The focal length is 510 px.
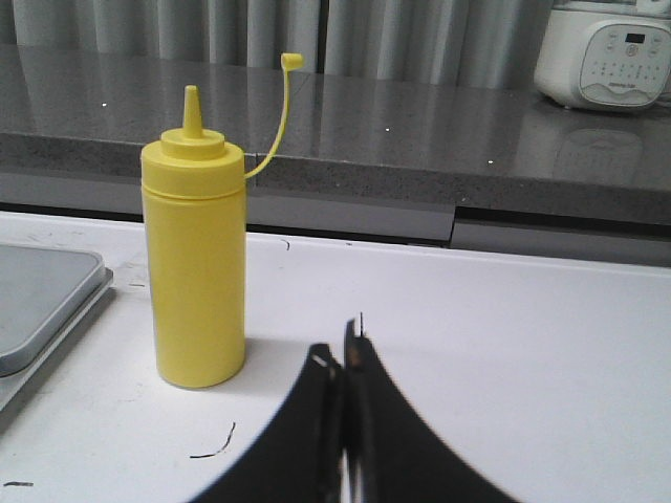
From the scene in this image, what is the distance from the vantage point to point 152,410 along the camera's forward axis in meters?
0.34

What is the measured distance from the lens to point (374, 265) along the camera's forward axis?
0.55m

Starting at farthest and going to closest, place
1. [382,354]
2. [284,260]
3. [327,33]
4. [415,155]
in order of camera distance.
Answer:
[327,33], [415,155], [284,260], [382,354]

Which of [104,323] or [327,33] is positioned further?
[327,33]

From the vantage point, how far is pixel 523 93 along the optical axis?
42.56 inches

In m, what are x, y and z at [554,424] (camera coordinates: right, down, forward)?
(0.153, 0.128, 0.359)

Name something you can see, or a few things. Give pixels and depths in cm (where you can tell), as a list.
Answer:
- upright yellow squeeze bottle (199, 272): 32.3 cm
- white appliance (606, 55): 84.8 cm
- grey counter (439, 135)

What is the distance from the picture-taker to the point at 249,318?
0.45 metres

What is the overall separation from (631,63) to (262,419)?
0.84 m

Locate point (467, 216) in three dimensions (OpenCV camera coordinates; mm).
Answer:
(155, -27, 596)

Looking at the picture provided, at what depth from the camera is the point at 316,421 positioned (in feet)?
0.26

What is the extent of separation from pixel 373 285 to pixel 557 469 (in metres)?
0.23

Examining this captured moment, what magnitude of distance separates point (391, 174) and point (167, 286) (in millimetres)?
310

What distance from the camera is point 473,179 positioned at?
1.844ft

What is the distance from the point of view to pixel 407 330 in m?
0.45

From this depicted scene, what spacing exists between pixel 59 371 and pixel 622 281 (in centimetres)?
54.1

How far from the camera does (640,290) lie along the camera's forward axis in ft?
1.78

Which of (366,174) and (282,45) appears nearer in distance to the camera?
(366,174)
